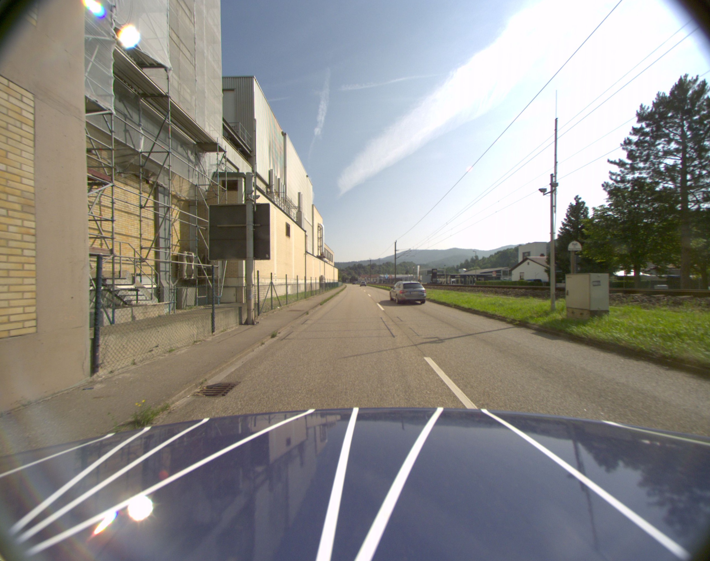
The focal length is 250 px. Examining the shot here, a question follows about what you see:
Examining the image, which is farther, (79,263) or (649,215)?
(649,215)

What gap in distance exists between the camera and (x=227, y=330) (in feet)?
25.3

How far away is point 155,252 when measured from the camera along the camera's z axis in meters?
10.9

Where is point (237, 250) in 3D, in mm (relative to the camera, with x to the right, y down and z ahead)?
(-4189, -1150, 8797)

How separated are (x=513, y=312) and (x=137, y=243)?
14.1 m

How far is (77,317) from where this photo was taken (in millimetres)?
3532

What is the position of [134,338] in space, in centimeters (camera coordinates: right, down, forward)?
(-403, 100, 454)

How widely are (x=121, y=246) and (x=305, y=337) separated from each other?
678cm

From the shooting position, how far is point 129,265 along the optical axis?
859 cm

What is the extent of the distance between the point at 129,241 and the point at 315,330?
8208mm

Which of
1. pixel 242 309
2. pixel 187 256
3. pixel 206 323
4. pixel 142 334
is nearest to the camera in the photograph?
pixel 142 334

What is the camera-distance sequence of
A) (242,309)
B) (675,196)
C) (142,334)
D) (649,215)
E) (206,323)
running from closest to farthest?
(142,334) → (206,323) → (242,309) → (675,196) → (649,215)

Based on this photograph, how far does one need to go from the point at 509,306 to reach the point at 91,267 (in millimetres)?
12986

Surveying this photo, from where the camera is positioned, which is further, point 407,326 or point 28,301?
point 407,326

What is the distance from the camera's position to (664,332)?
5062 millimetres

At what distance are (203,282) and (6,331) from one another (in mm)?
11745

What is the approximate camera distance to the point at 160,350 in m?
5.08

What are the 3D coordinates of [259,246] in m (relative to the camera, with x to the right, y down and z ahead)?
(-3.41, -1.31, 8.78)

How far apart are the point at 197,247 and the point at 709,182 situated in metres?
36.9

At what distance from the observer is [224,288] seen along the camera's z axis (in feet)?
45.0

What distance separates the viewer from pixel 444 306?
47.5ft

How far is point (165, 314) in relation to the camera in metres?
10.0
